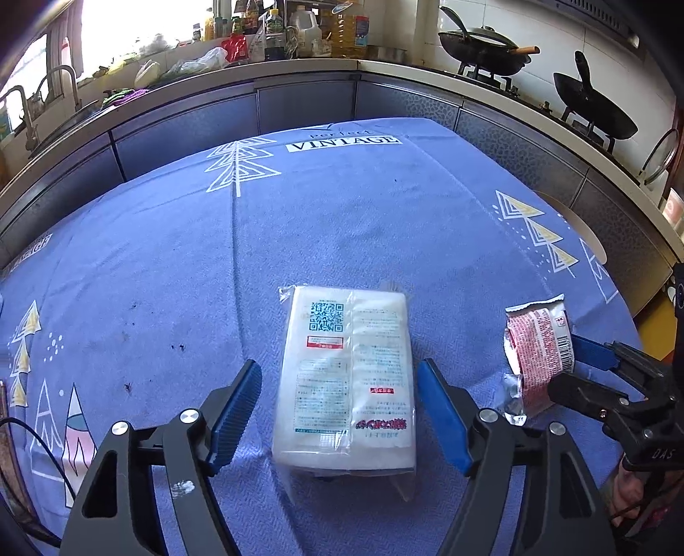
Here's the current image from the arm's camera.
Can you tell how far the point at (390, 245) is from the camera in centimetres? Depth: 20.6 cm.
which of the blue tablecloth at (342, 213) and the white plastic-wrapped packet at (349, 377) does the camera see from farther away Probably the blue tablecloth.
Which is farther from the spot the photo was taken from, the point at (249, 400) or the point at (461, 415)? I'd go with the point at (249, 400).
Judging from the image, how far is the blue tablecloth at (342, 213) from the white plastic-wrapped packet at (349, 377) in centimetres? 15.9 cm
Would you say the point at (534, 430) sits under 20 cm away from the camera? Yes
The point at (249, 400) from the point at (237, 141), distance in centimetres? Roughly 39.6 cm in a straight line.
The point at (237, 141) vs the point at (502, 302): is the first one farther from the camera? Yes
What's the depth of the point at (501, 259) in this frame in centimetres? Its depth is about 20.6 cm.
